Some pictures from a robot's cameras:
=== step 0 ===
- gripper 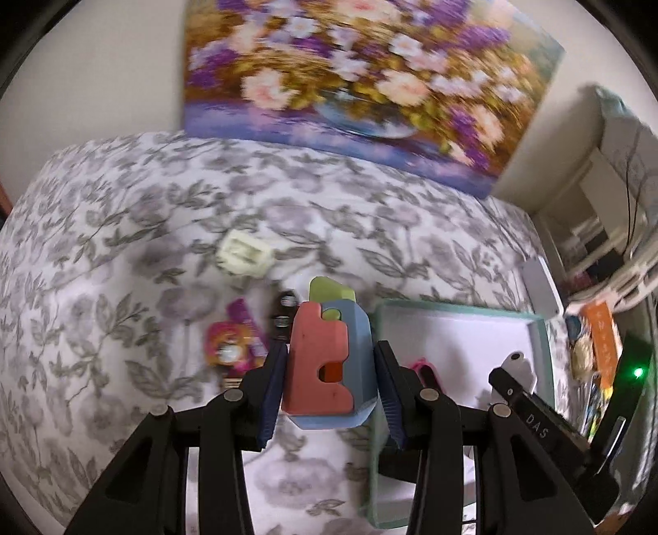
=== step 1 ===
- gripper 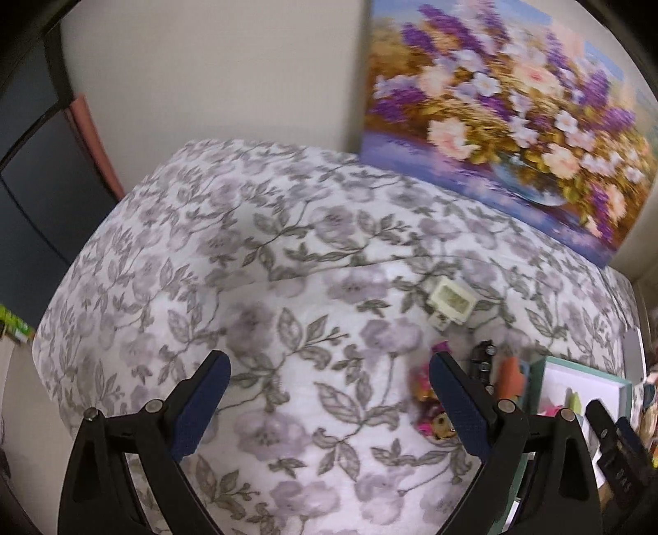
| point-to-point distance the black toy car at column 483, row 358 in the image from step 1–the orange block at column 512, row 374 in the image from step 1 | 4.9 centimetres. |
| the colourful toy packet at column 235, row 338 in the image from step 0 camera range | 19.9 centimetres. |
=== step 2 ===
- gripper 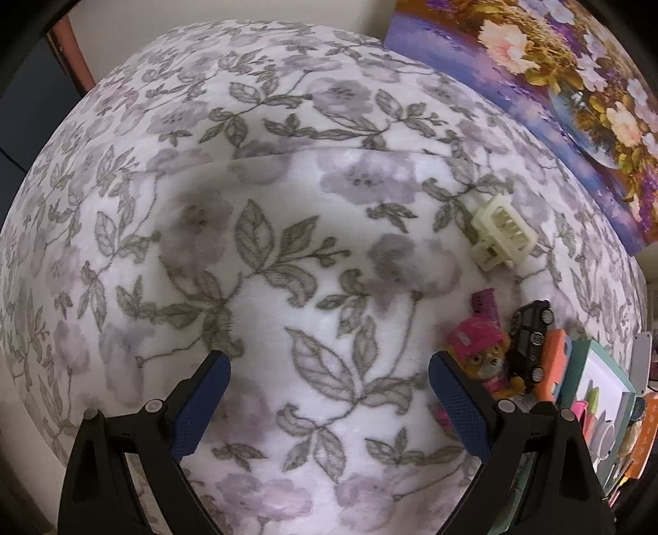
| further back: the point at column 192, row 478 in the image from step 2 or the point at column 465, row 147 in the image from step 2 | The point at column 465, row 147 in the image from step 2. |
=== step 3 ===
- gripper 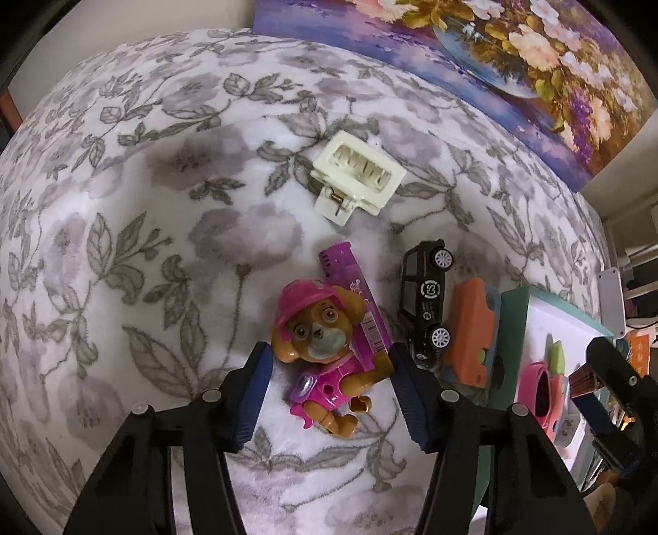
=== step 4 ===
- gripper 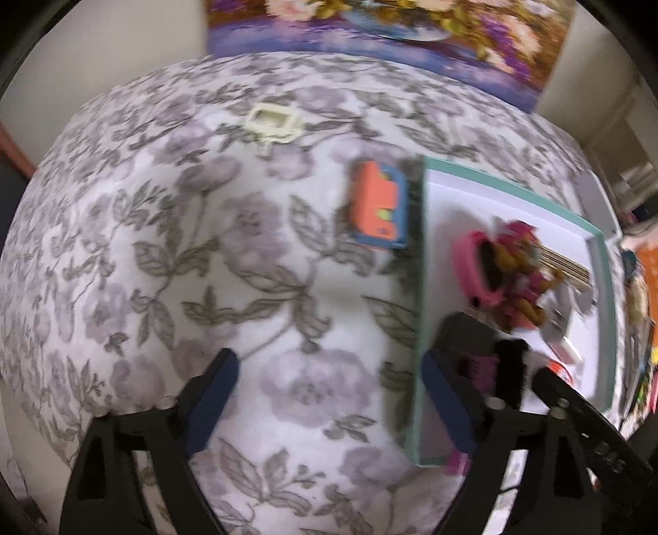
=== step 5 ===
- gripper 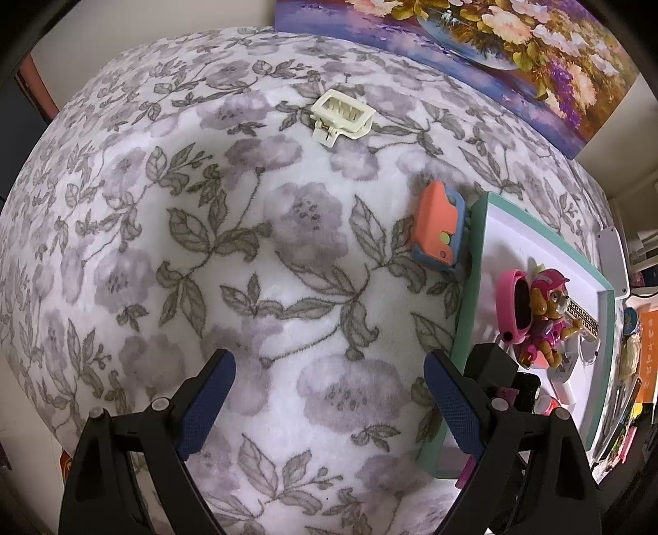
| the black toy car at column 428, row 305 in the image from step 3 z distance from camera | 12.3 centimetres. |
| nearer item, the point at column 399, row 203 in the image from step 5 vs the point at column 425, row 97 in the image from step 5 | The point at column 399, row 203 in the image from step 5. |
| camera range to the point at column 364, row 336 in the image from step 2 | 15.3 centimetres. |
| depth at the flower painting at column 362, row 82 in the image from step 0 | 28.2 centimetres. |
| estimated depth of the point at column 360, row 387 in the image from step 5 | 16.3 centimetres. |
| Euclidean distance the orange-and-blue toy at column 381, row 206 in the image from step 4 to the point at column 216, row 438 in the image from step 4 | 21.1 centimetres. |
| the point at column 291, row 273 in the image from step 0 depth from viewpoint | 26.8 centimetres. |
